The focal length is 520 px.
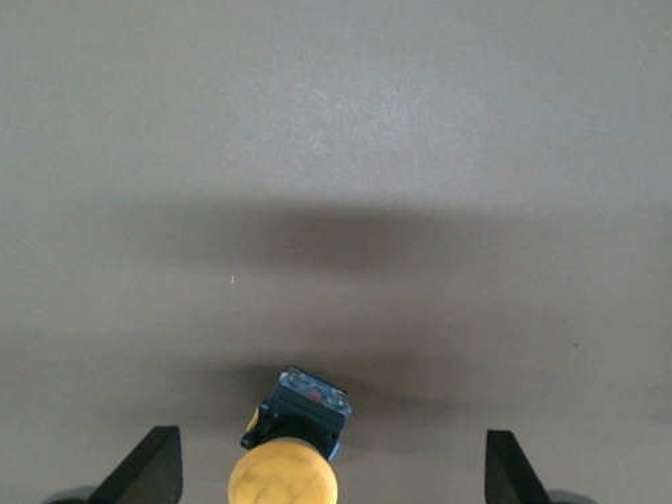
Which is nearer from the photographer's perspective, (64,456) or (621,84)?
(621,84)

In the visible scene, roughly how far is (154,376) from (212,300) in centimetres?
4.9

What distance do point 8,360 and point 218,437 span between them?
0.109 m

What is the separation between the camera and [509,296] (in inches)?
9.71

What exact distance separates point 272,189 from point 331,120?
0.042 meters

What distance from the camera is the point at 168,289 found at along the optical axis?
254 mm

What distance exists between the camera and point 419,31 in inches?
9.11

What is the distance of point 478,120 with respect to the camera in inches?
9.28

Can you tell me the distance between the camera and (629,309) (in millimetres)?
245

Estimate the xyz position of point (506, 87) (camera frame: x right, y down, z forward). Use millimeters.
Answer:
(79, -76, 233)

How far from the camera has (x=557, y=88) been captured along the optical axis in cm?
23.2

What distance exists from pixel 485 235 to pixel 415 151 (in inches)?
2.05

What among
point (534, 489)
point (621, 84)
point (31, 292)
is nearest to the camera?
point (534, 489)

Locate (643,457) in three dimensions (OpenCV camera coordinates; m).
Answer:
(0.159, 0.107, 0.255)

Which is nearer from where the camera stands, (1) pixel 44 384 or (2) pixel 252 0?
(2) pixel 252 0

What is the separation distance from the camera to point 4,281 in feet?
0.845

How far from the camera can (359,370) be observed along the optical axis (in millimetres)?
256

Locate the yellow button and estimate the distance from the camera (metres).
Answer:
[285,493], 0.182 metres
